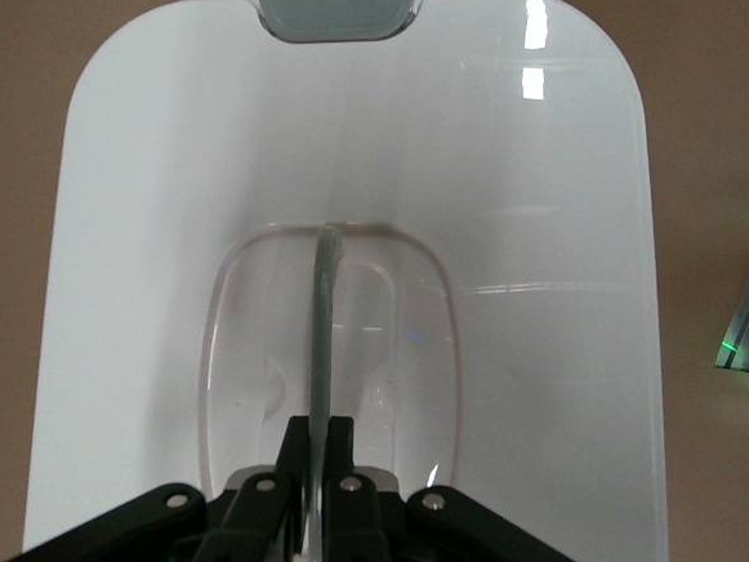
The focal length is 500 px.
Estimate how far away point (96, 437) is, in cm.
17.2
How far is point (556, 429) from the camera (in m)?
0.167
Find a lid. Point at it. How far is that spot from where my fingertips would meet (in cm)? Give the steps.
Where the fingertips would meet: pixel (319, 447), depth ≈ 16.4 cm
Lid: pixel (168, 201), depth ≈ 18.5 cm
Forward = object depth - fingertip depth = 18.5 - 16.4 = 2.1 cm
Right of the fingertips ≈ -5.7 cm
Down from the fingertips ≈ -8.3 cm
Straight-line distance = sqrt(forward^2 + right^2 + down^2) = sqrt(2.1^2 + (-5.7)^2 + (-8.3)^2) = 10.3 cm
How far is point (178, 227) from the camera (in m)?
0.186
